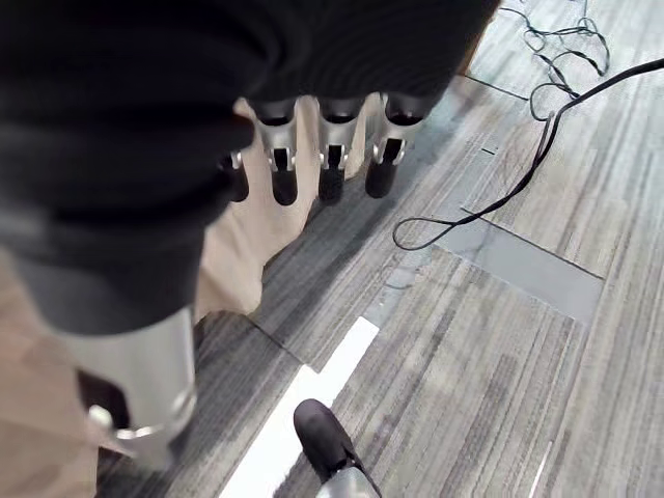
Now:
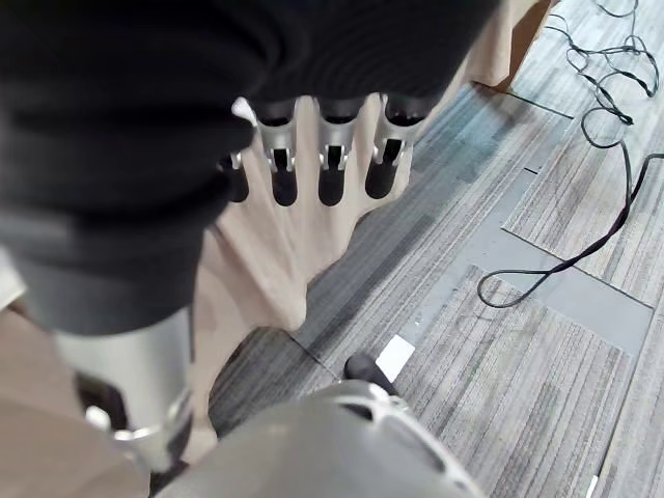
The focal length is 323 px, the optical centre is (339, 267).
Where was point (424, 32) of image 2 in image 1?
on the gripper
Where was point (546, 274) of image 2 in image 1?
on the gripper
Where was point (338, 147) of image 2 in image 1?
on the gripper
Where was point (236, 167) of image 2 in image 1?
on the gripper
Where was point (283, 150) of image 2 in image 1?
on the gripper
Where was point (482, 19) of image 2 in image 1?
on the gripper
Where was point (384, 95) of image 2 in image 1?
on the gripper
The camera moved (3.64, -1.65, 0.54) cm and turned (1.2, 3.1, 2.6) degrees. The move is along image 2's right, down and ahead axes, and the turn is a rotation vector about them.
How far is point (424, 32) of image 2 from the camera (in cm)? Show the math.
Same point in image 1: it moves with the camera, so can't triangulate
Depth by eye ≈ 5.0 cm
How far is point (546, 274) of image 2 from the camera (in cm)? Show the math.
Same point in image 1: it moves with the camera, so can't triangulate
Depth by eye ≈ 5.5 cm
